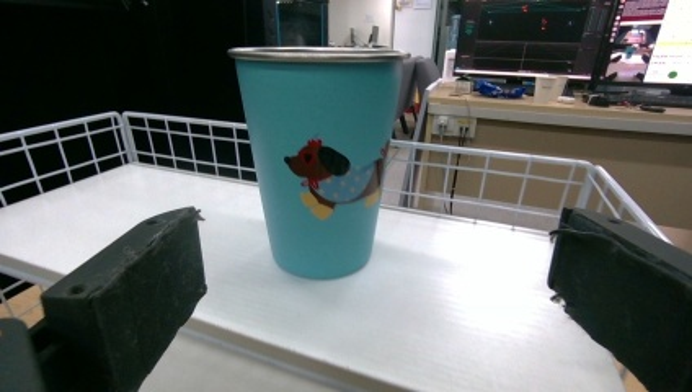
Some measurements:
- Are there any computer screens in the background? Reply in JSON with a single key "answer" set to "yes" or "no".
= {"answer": "yes"}
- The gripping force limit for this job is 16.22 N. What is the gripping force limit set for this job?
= The gripping force limit is 16.22 N.
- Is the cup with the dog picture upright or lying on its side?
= It is standing upright.
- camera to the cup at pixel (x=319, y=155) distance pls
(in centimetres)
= 15.5
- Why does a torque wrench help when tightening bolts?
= It lets you tighten a bolt to a set torque, so it is neither too loose nor too tight.
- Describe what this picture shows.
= A teal cup decorated with a cartoon dog sits on a white surface with a wire rim between two dark gripper fingers, with a desk and monitors in the background.
